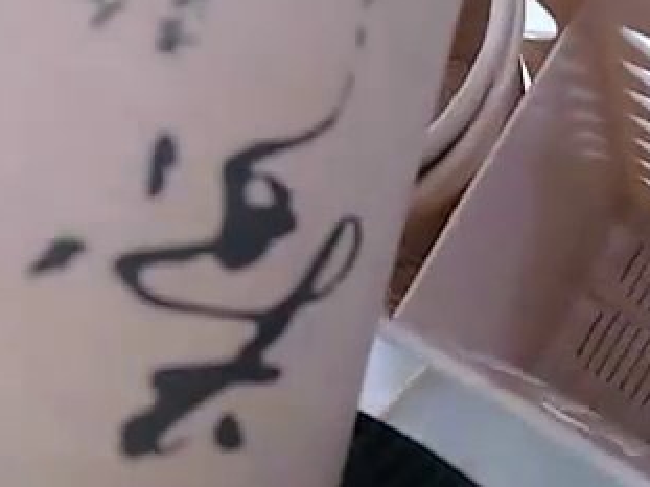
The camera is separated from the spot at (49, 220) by 0.109 m.
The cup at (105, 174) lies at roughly 0.111 m from the camera.
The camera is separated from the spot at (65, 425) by 0.110 m.
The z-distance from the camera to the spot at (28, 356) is 0.108 m.
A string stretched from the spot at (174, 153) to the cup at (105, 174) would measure 0.009 m.
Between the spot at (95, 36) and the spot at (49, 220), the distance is 0.022 m.
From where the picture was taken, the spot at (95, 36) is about 0.111 m away.
